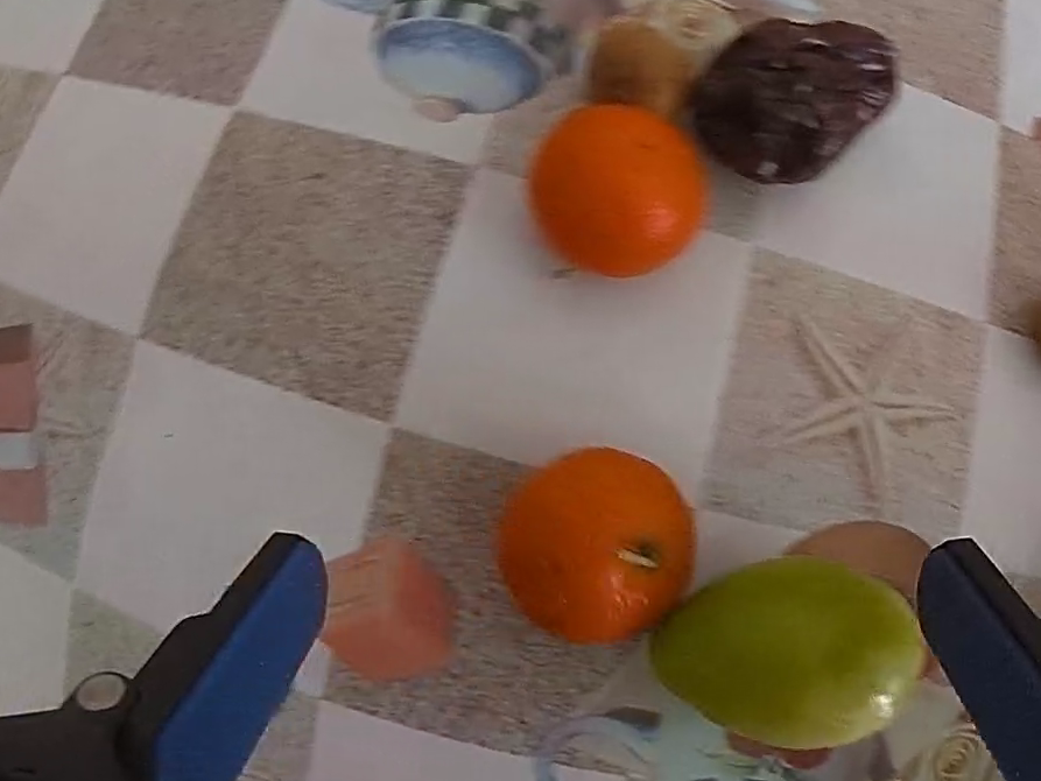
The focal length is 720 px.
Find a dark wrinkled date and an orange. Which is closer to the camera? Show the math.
Dark wrinkled date: pixel (797, 99), depth ≈ 13.6 cm
Orange: pixel (596, 544), depth ≈ 11.5 cm
Depths: 11.5 < 13.6
Closer: orange
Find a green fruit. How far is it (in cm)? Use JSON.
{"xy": [786, 653], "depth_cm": 11.0}
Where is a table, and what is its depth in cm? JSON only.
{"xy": [232, 210], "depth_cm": 14.6}
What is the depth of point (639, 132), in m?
0.13
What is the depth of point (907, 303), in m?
0.16
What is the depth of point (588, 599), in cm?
11.5
